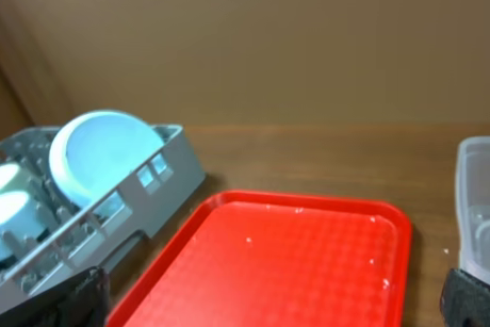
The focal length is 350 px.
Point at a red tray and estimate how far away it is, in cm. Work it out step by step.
Location: (275, 275)
Opposite edges: (147, 270), (406, 270)
Size in the image = 406 − 147 = 259 px
Real size ≈ 30.6 cm
Depth = focal length × real size ÷ size in the image = 350 × 30.6 ÷ 259 = 41.4 cm
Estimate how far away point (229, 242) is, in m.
0.46
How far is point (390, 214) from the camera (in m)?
0.43
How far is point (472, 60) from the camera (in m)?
0.52
